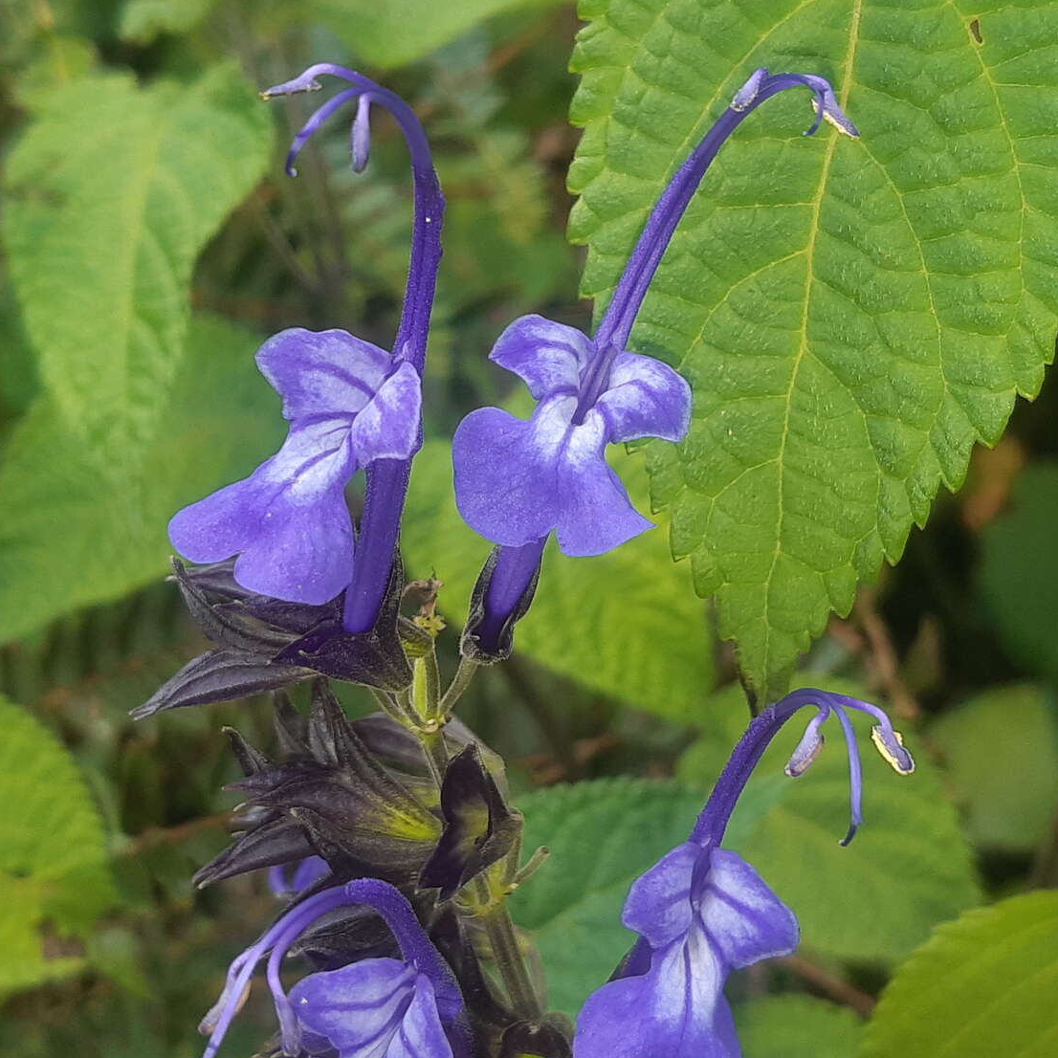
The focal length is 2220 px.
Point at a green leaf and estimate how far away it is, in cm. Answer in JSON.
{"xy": [121, 240], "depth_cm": 24.8}
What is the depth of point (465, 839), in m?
0.163
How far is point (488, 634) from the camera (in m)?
0.166
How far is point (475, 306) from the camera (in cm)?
33.4
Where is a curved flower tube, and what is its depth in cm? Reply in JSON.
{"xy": [587, 405], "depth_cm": 15.7}
